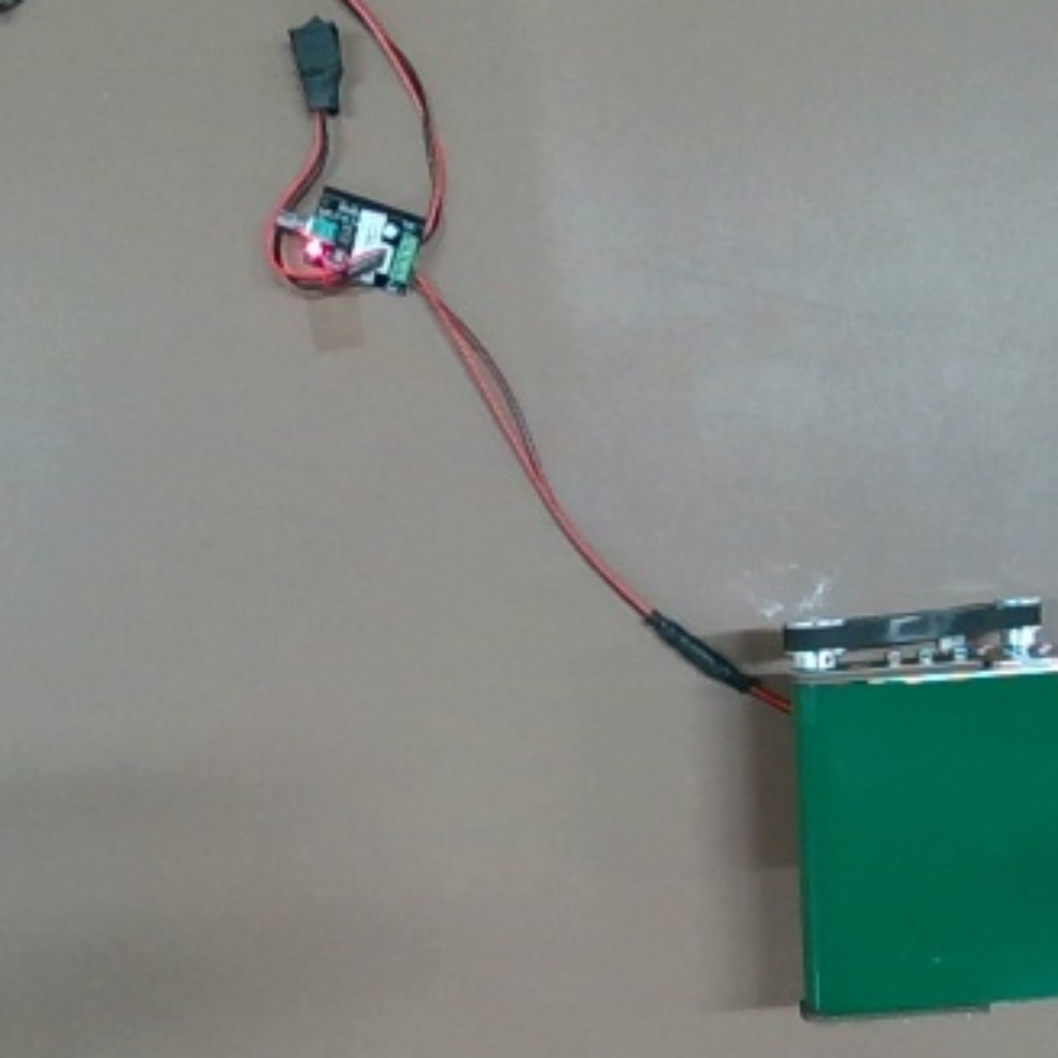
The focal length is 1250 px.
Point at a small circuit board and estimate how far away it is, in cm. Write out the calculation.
Pixel: (356, 237)
Endpoints: (307, 223), (414, 259)
Size in the image = sqrt((414 - 307)^2 + (259 - 223)^2) = 113 px
Actual size ≈ 5.1 cm
Depth = focal length * actual size / size in the image = 1250 * 5.1 / 113 = 56.4 cm
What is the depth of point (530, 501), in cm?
59.1
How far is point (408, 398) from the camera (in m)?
0.584
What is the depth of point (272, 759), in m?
0.607
